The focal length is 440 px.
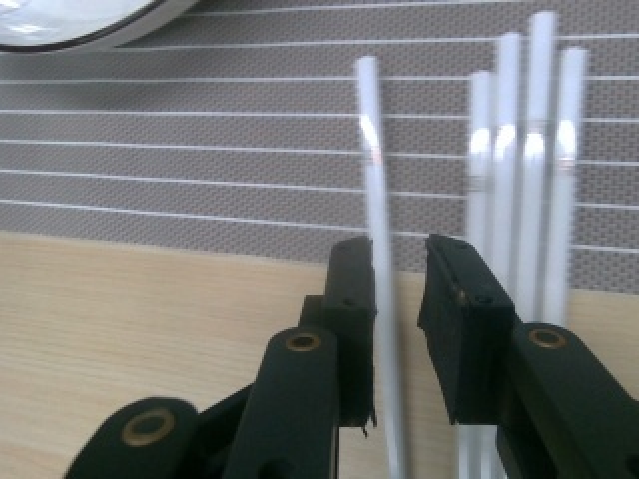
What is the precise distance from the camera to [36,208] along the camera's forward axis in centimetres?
18.9

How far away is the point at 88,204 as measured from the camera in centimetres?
18.0

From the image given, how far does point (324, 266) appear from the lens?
0.147m

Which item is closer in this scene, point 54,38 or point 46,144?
point 54,38

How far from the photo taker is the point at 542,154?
0.121 metres

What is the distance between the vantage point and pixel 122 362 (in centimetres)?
17.1

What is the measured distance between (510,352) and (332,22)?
0.421 feet

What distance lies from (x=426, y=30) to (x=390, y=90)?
0.075 ft

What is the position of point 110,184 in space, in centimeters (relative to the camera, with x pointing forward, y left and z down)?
(17.8, 8.1, -2.2)

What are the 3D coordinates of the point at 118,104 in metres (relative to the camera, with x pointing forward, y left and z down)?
(0.179, 0.079, -0.053)

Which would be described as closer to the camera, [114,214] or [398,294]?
[398,294]

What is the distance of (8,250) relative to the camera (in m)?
0.192

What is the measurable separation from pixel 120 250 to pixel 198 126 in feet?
0.185

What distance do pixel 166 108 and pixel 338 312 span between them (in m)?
0.132

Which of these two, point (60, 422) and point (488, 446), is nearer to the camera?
point (488, 446)

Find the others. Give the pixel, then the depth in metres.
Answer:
(526,150), 0.122 metres

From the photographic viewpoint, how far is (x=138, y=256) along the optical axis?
171mm

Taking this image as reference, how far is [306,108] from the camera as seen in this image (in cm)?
15.2
